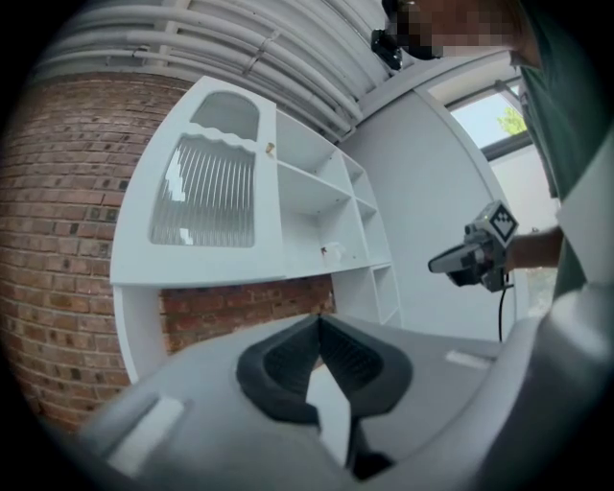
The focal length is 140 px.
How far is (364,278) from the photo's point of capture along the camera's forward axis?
0.600m

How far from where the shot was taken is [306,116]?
3.321 feet

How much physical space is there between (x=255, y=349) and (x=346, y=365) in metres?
0.057

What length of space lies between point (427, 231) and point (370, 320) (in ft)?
2.474

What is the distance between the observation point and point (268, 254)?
0.279m

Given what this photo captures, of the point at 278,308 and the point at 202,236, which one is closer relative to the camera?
the point at 202,236

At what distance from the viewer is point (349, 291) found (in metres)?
0.649

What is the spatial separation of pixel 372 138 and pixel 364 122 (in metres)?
0.286

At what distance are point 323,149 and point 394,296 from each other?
91.5 centimetres

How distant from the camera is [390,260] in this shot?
782 millimetres

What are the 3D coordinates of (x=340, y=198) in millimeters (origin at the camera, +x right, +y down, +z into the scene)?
(131, -214, 646)

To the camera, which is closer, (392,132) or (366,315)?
(366,315)

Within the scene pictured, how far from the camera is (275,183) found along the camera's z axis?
1.100 ft

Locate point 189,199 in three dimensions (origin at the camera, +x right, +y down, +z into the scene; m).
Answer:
(-0.219, -0.080, 0.209)

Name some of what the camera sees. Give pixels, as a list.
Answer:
- black cable [499, 313]

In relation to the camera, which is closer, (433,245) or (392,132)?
(433,245)

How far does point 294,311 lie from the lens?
25.16 inches

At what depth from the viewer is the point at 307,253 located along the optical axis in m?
0.688
